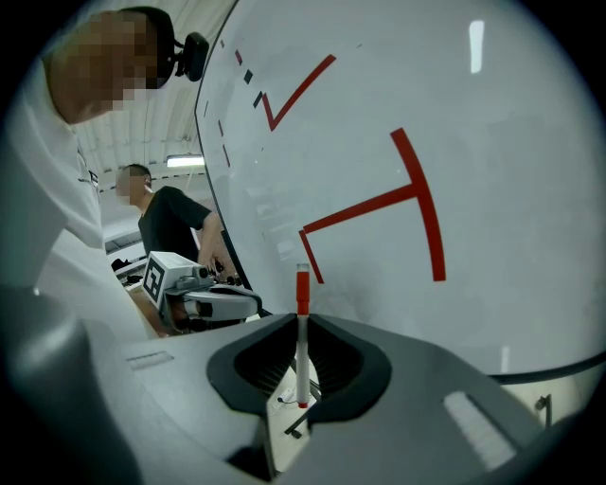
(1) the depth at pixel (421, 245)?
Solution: The camera is 95 mm from pixel (421, 245).
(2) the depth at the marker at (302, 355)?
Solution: The camera is 106 mm from the marker at (302, 355).
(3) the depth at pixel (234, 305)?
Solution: The camera is 178 mm from pixel (234, 305).
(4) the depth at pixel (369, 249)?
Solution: The camera is 130 mm from pixel (369, 249).
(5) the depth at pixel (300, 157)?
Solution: The camera is 149 mm from pixel (300, 157).
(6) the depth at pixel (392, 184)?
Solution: The camera is 97 mm from pixel (392, 184).
